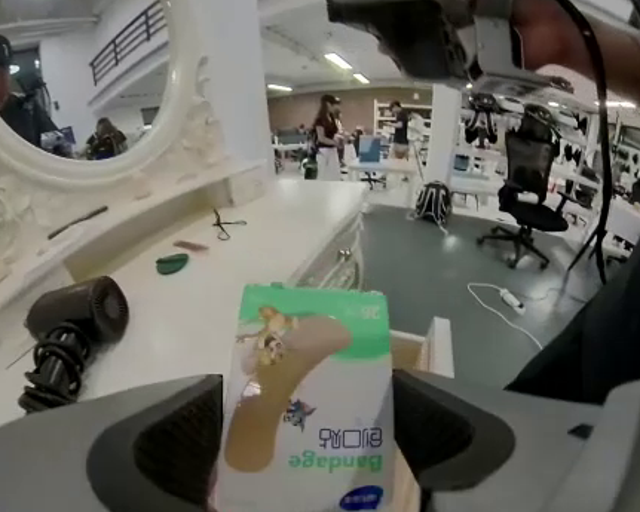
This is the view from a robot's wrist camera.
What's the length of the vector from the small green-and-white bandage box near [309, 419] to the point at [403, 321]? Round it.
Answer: 46 inches
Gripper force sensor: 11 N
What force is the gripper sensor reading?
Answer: The gripper force sensor reads 11 N.
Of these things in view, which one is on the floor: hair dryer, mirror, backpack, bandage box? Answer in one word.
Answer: Backpack
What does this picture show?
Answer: A gripper holds an item in front of a white dressing table with a mirror, in a large room with people, desks and office chairs in the background.
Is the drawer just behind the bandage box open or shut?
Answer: Pulled open
